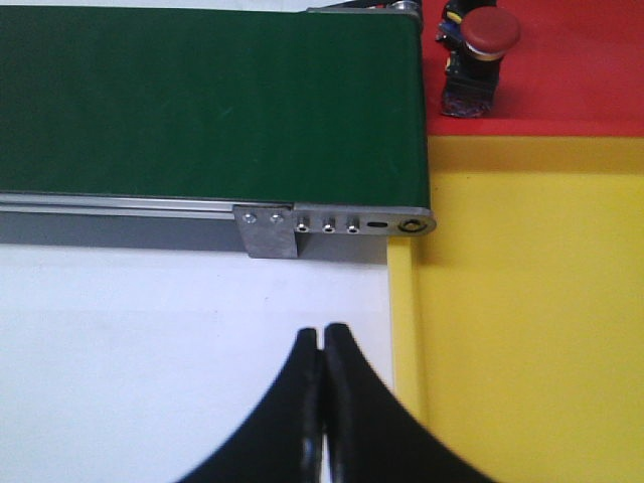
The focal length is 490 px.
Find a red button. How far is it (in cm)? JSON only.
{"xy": [490, 29], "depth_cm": 32.3}
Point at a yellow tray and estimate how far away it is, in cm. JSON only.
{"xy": [517, 301], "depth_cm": 32.1}
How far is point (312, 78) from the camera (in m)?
0.320
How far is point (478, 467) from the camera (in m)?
0.279
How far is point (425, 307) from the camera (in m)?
0.321
